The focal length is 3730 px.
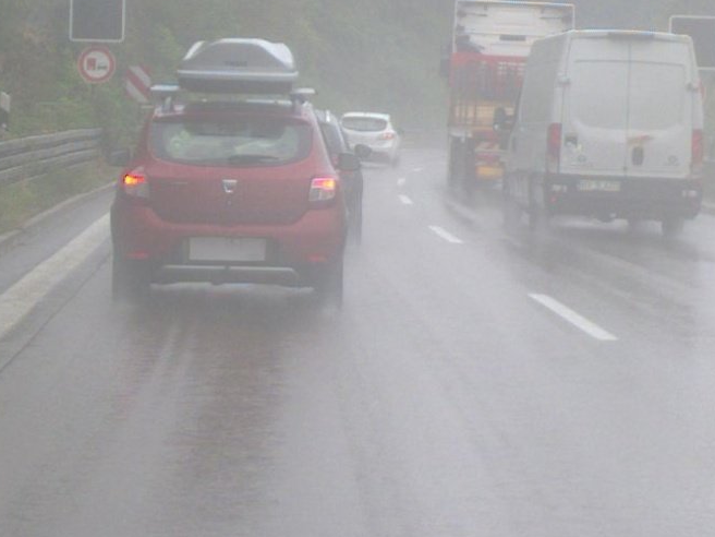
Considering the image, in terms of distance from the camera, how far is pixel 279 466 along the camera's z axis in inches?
1034

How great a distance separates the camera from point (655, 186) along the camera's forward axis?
148 feet

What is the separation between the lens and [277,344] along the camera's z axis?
2633 cm

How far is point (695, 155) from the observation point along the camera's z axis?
148 feet

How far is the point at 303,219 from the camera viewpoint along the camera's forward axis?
26.3m

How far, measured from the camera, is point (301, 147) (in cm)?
2643

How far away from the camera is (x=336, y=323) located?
26.3 metres

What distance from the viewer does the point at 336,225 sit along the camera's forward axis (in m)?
26.3

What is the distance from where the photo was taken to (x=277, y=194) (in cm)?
2621
